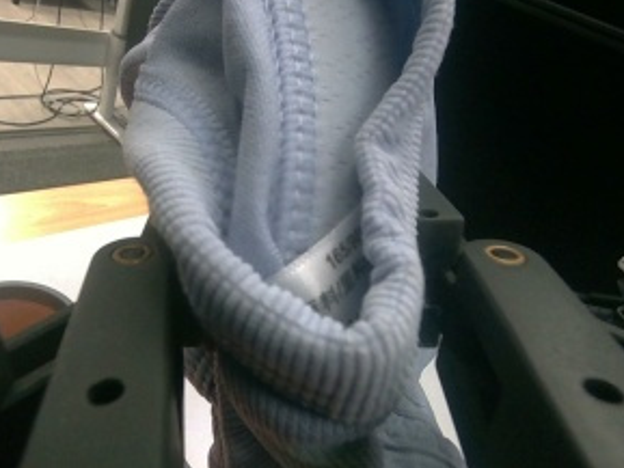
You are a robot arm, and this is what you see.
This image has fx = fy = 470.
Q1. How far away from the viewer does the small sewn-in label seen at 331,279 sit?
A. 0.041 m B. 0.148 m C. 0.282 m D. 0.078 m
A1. D

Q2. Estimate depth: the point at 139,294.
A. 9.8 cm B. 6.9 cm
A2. B

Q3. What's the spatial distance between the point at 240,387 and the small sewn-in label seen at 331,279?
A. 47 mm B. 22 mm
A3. B

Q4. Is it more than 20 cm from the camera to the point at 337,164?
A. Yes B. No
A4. B

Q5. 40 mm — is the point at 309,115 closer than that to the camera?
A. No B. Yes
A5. A

